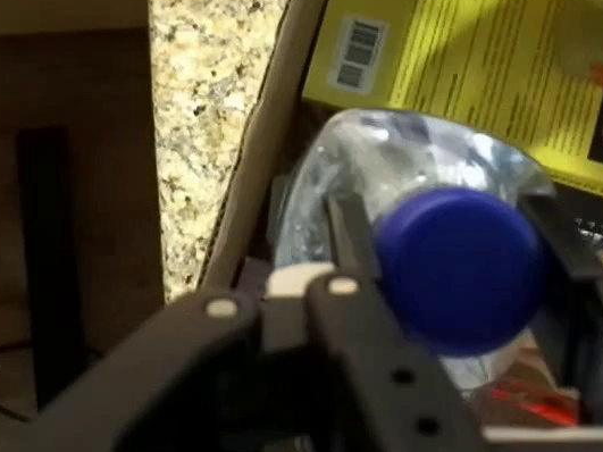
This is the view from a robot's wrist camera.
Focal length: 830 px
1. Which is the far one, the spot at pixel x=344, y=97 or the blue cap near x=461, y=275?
the spot at pixel x=344, y=97
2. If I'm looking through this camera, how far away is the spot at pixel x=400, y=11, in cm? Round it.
approx. 49 centimeters
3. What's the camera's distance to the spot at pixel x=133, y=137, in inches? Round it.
approx. 55 inches
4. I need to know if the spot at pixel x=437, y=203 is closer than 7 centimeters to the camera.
no
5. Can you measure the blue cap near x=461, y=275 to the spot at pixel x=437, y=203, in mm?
approx. 14 millimeters
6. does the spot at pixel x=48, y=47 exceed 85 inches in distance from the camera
no
